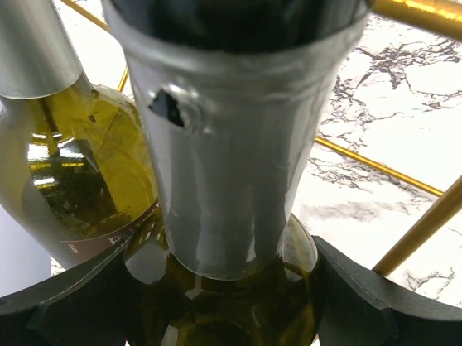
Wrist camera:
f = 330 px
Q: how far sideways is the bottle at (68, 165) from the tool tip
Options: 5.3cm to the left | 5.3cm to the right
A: 5.3cm to the left
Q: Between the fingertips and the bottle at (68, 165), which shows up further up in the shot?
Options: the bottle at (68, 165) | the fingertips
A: the bottle at (68, 165)
